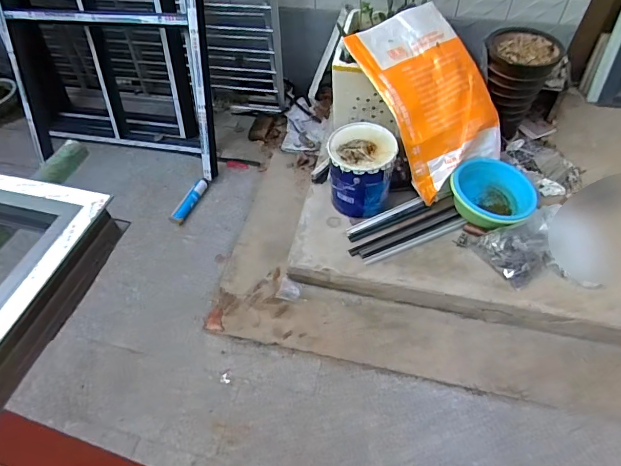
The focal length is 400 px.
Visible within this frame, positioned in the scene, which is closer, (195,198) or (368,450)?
(368,450)

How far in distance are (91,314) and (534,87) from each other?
2.37 metres

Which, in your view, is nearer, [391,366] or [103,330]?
[391,366]

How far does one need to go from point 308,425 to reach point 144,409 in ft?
2.10

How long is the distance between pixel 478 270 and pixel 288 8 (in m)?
1.88

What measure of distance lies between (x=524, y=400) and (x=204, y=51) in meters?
2.11

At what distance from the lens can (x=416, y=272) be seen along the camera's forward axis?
67.47 inches

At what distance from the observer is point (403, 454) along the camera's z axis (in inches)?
56.02

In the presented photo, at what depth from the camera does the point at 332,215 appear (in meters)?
1.90

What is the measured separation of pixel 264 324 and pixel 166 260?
61.4cm

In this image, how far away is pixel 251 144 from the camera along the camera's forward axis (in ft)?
7.98

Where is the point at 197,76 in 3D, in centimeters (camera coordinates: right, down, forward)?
(-57.6, -79.9, 204.9)

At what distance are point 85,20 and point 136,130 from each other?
624 millimetres

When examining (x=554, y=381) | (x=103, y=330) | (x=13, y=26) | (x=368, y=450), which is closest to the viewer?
(x=368, y=450)

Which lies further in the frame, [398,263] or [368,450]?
[398,263]

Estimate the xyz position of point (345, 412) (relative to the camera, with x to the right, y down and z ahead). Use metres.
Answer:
(0.133, 0.676, 1.505)

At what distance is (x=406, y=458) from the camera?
55.67 inches

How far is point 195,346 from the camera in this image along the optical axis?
1678mm

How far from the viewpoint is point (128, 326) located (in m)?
1.76

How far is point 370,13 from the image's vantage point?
7.374ft

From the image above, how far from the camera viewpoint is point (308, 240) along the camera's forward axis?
1804mm

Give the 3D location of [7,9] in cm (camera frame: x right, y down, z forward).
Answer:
(-156.3, -115.3, 207.9)

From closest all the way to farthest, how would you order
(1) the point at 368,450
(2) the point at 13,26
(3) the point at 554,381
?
(1) the point at 368,450, (3) the point at 554,381, (2) the point at 13,26
